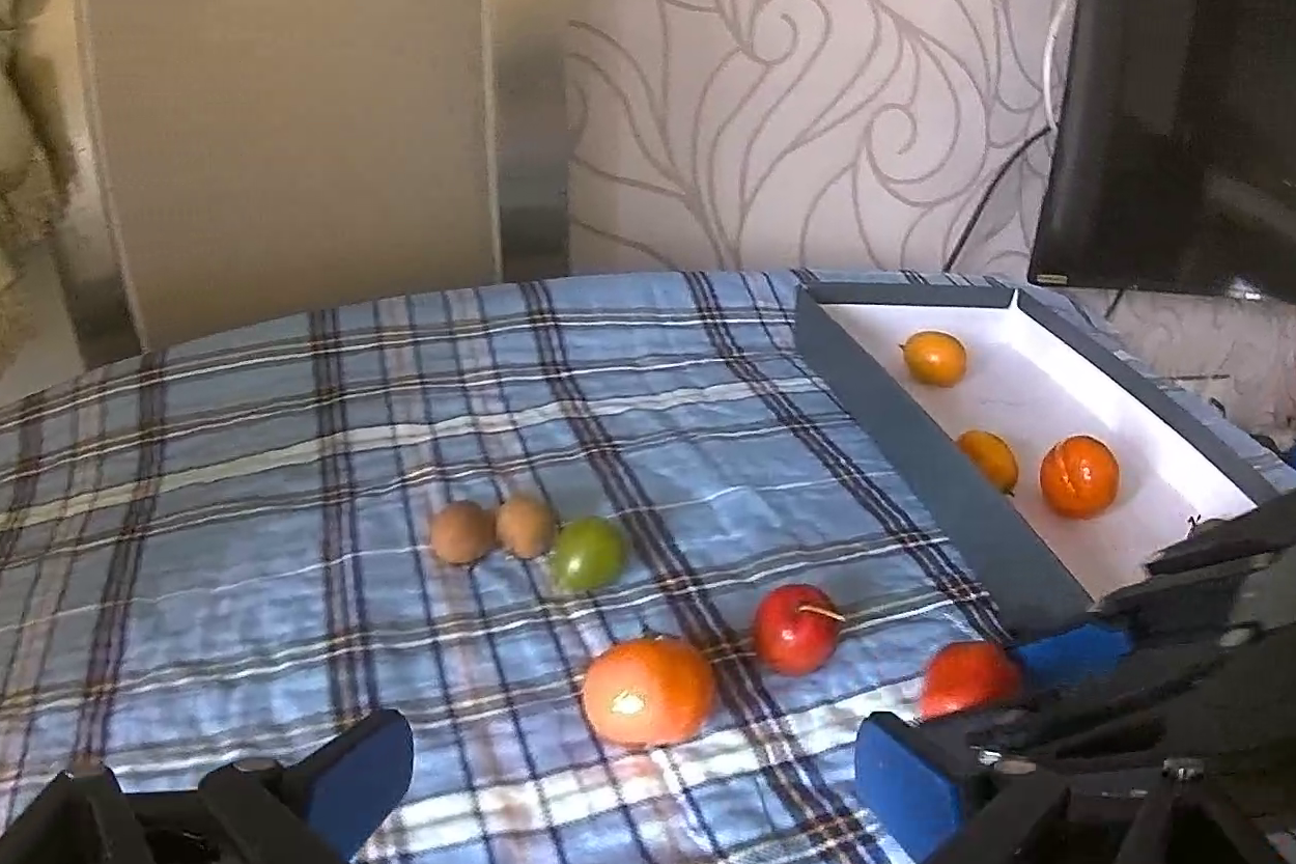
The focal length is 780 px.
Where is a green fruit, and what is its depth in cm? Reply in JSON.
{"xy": [588, 557], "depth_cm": 28.4}
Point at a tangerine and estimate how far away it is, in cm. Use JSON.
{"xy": [646, 693], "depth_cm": 21.7}
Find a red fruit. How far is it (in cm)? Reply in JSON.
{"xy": [795, 622], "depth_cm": 24.9}
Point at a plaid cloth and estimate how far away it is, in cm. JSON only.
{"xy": [168, 566], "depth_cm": 29.4}
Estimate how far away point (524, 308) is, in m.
0.436
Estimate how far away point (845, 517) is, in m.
0.329
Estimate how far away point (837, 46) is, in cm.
54.7
